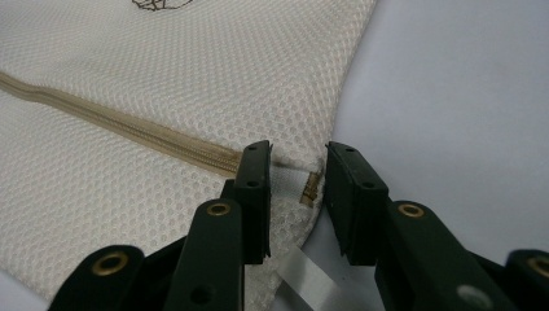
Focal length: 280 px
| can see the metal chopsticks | No |
| camera range to the zipper at pixel (131, 130) | 136mm |
